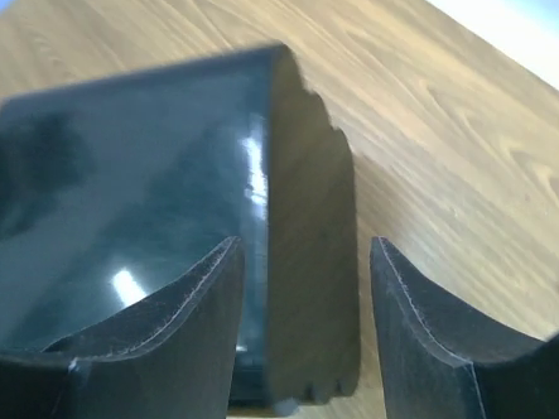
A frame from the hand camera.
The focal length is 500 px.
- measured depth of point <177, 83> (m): 0.270
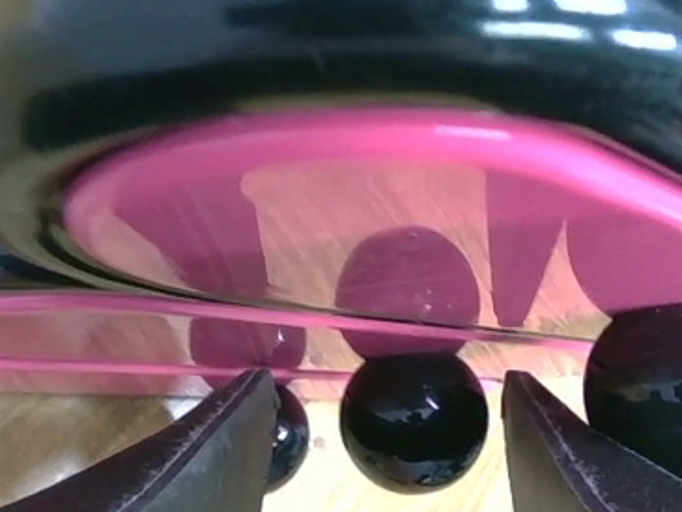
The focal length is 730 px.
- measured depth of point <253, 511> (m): 0.130
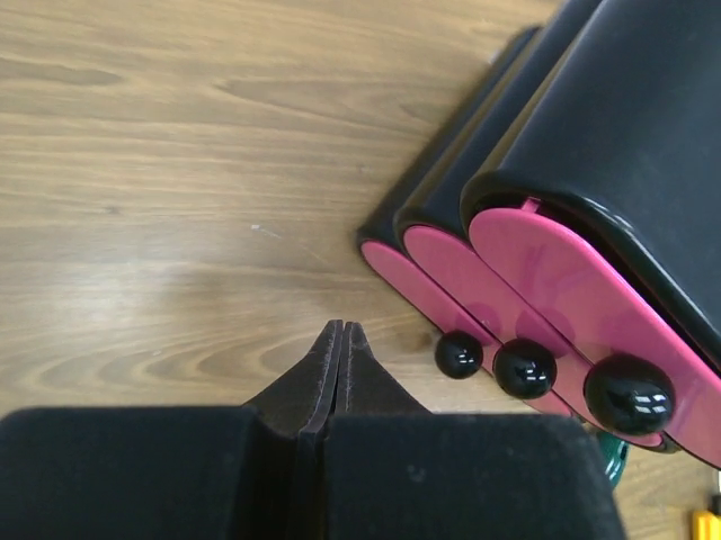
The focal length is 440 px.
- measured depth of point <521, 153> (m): 0.141
